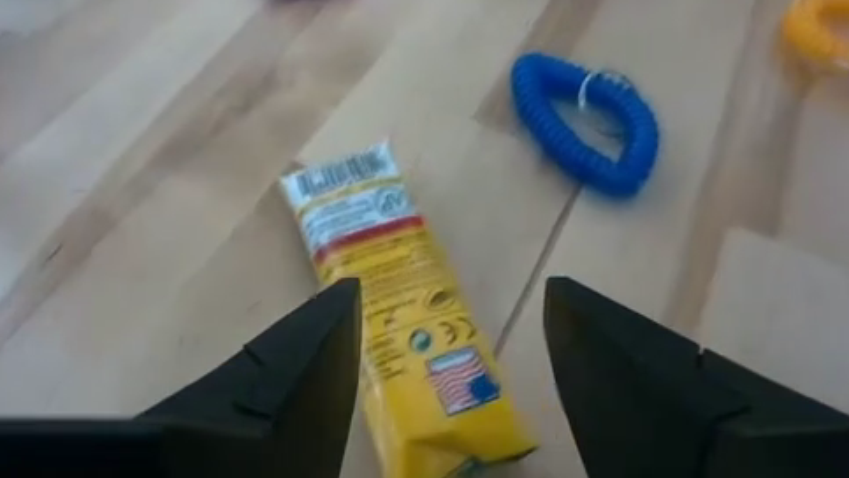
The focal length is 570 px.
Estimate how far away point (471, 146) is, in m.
0.19
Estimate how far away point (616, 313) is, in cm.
8.8
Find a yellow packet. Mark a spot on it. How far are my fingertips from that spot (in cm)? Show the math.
Where the fingertips would meet: at (458, 298), depth ≈ 11.0 cm
Yellow packet: at (399, 324), depth ≈ 13.6 cm
Ahead = object depth - fingertip depth = 13.6 - 11.0 = 2.6 cm
Right of the fingertips ≈ -1.2 cm
Down from the fingertips ≈ 1.1 cm
Straight-line distance = √(ahead² + right² + down²) = √(2.6² + (-1.2)² + 1.1²) = 3.1 cm
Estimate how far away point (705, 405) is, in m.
0.06
